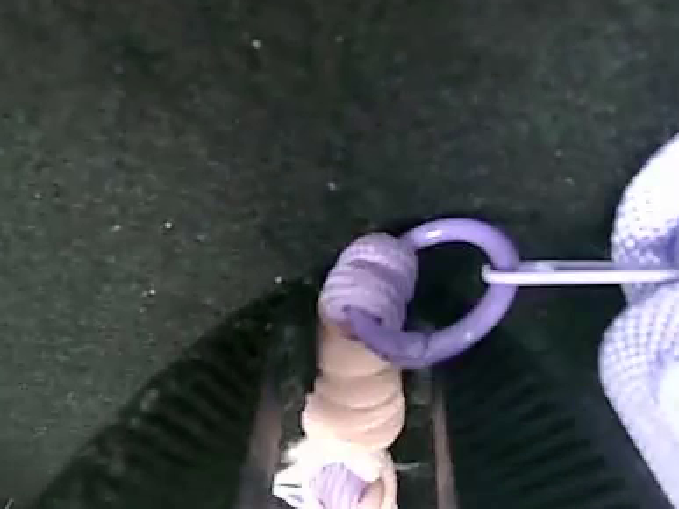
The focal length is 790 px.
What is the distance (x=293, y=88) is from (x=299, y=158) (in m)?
0.011

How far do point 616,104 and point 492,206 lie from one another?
2.3 cm

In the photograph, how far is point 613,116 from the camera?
0.096m

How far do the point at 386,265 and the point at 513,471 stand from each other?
35 mm

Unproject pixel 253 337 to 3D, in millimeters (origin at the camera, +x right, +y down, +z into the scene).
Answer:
(-12, 12, 116)

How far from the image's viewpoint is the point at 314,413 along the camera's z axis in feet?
0.420

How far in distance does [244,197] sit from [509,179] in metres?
0.038

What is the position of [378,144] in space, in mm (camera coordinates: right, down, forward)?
(5, -15, 106)

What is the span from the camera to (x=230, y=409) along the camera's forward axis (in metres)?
0.104

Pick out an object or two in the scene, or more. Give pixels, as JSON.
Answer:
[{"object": "little purple ring", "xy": [455, 292]}]

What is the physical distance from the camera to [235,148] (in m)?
0.111

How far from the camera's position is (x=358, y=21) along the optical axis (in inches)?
3.69

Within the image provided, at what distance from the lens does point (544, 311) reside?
12.3cm

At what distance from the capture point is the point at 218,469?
0.095 m

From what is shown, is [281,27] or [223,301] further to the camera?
[223,301]

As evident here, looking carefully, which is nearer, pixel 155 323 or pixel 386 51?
pixel 386 51

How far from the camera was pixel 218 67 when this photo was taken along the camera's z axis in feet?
0.335

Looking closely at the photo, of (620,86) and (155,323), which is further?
(155,323)
